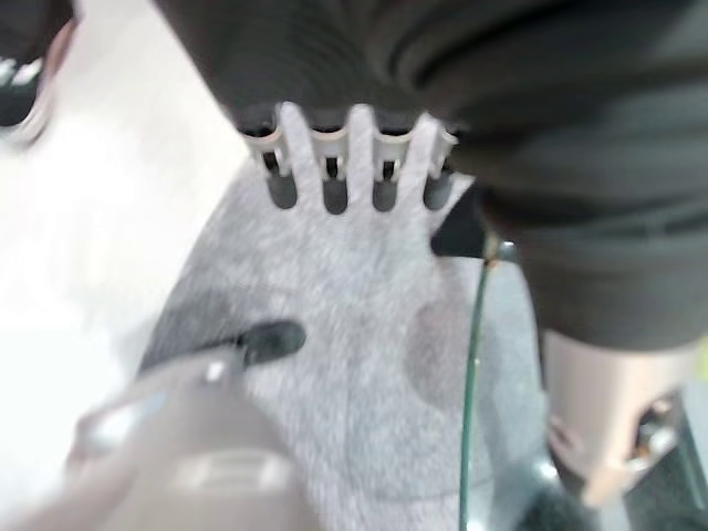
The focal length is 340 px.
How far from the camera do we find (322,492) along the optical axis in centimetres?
60.7

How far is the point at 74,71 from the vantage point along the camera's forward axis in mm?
619

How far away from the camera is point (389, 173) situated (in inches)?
6.21

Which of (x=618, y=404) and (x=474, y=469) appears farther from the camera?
(x=474, y=469)

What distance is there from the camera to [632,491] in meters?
0.35

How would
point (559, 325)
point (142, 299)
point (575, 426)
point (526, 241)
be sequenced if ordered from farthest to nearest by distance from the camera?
point (142, 299) > point (575, 426) > point (559, 325) > point (526, 241)

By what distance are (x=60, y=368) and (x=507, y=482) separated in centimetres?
84.4

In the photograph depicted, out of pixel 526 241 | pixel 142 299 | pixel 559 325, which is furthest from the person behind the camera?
pixel 142 299

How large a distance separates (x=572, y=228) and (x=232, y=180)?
0.67 metres

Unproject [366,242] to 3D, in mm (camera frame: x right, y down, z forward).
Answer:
(9, -81, 691)

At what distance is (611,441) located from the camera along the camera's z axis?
131 millimetres

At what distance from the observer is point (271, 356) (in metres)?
0.59

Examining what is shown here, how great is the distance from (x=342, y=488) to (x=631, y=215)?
0.67 metres

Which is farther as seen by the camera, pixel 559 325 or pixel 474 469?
pixel 474 469

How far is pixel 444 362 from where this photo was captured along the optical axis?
694 millimetres

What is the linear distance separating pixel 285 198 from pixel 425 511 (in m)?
0.70

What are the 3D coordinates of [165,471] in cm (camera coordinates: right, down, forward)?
(-12.3, 11.9, 21.4)

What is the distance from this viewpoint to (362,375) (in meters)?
0.65

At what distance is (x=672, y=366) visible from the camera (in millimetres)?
102

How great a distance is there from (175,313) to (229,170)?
0.28m

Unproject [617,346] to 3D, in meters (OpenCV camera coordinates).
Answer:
(0.072, 0.018, 0.097)

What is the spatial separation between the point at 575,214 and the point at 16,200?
2.692 ft

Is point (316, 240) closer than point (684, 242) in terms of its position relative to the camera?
No
